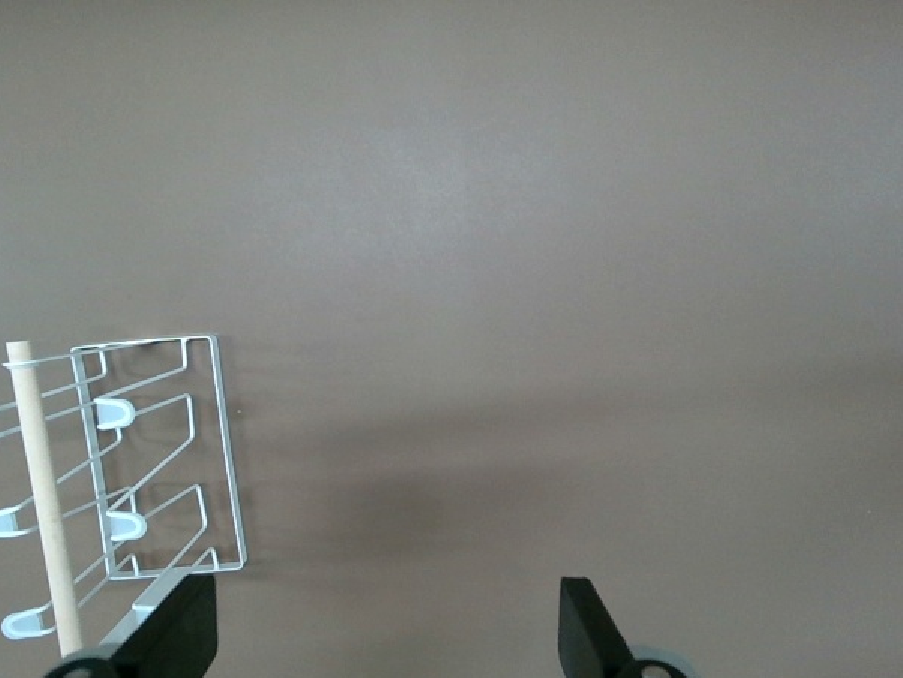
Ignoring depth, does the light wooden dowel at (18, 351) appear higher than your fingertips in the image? yes
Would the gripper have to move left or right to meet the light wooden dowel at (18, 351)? left
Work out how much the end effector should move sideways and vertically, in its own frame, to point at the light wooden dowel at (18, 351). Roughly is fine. 0.25 m left, 0.05 m up
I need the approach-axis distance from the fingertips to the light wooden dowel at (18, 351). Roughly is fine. 0.21 m
